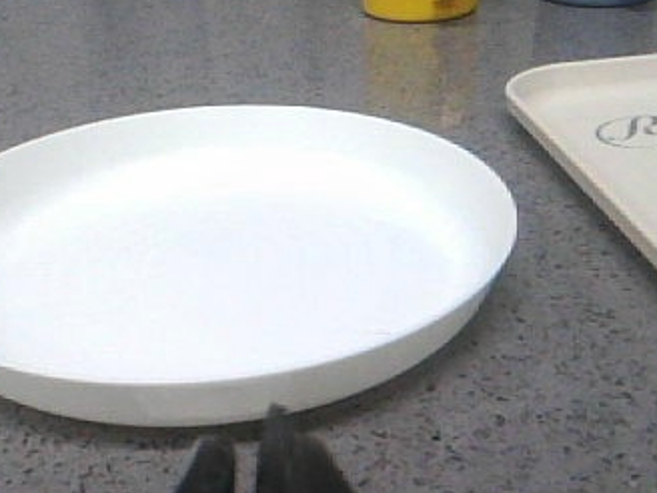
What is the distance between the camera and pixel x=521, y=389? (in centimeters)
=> Roughly 24.3 centimeters.
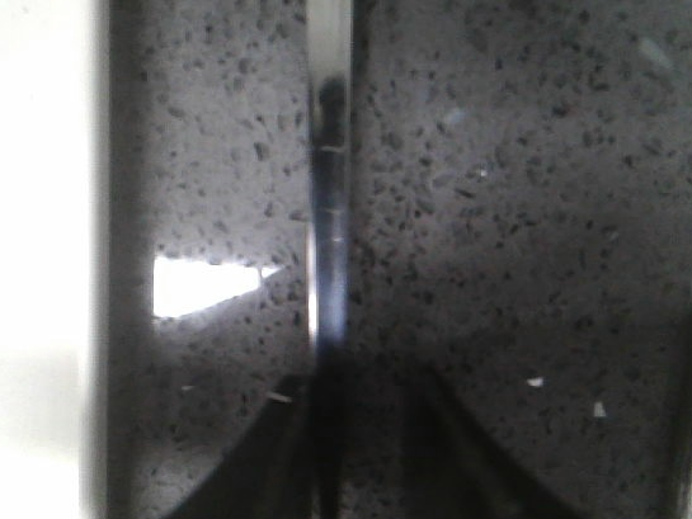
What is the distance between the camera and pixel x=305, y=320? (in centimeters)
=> Roughly 12.4 centimeters.
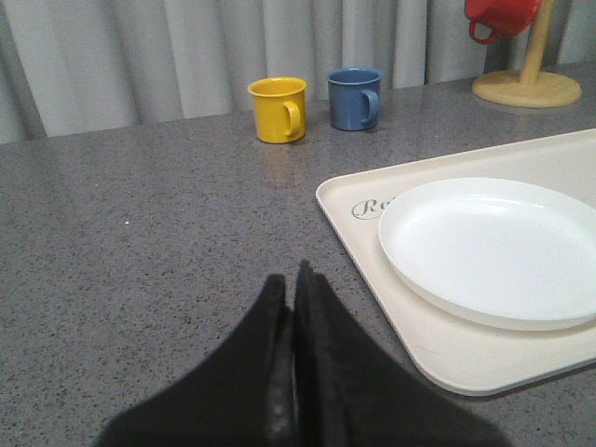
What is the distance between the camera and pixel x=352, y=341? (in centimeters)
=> Roughly 8.5 centimeters.
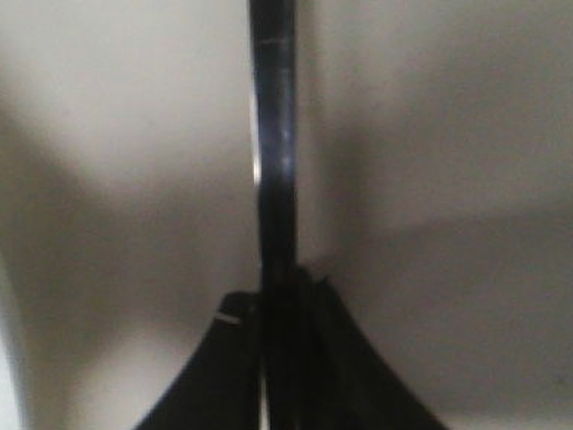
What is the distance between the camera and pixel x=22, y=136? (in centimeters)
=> Roughly 11.7 centimeters.
